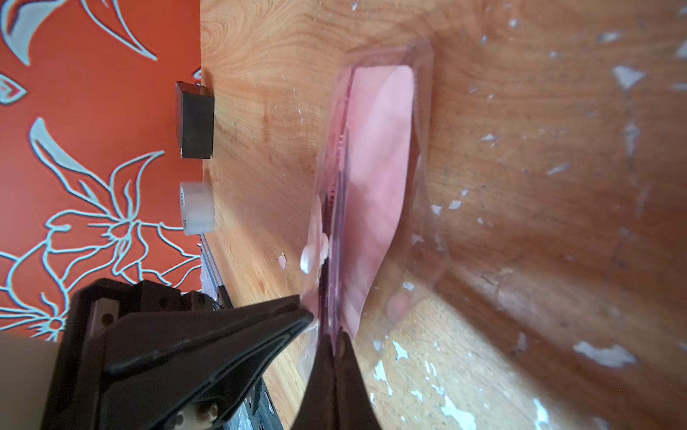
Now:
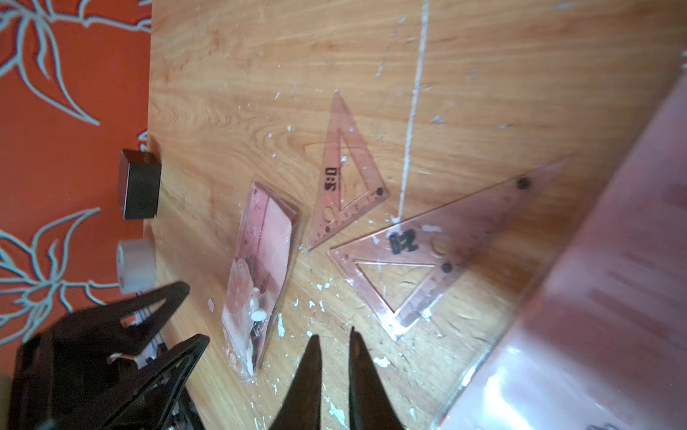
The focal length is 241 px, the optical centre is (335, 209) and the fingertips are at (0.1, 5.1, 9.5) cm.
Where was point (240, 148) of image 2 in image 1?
[301, 27]
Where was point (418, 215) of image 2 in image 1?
out of view
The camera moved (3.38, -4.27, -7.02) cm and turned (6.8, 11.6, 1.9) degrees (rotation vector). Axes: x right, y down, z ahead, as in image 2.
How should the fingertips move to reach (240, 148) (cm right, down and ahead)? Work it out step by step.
In image 1: (301, 27)
Lens distortion: small
Without the rotation = (301, 27) rotated by (-6.8, -11.6, -1.9) degrees = (248, 63)
Disparity in y = 63 − 148 = -85 px
Pixels from centre = 63 − 209 = -146 px
Depth = (focal length × move down − pixels from centre × move ahead) ÷ disparity = (241 × (-4.27) − (-146) × (-7.02)) ÷ (-85) = (-1029.07 − 1024.92) ÷ (-85) = -2053.99 ÷ (-85) = 24.2 cm
Right of the camera ≈ -9.5 cm
Down from the camera ≈ -5.7 cm
Offset = (right, down, depth) − fingertips = (-9.5, -5.7, 24.2) − (0.1, 5.1, 9.5) = (-9.6, -10.8, 14.7) cm
Is that point where the fingertips would close? no
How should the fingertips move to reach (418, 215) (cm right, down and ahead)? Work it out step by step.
In image 1: out of view, so can't triangulate
Estimated depth ≈ 13.1 cm
Right of the camera = (x − centre x) × depth ÷ focal length = (418 − 335) × 13.1 ÷ 241 = 4.5 cm
Down from the camera = (y − centre y) × depth ÷ focal length = (215 − 209) × 13.1 ÷ 241 = 0.3 cm
Offset = (right, down, depth) − fingertips = (4.5, 0.3, 13.1) − (0.1, 5.1, 9.5) = (4.4, -4.8, 3.6) cm
Is that point where the fingertips would close? no
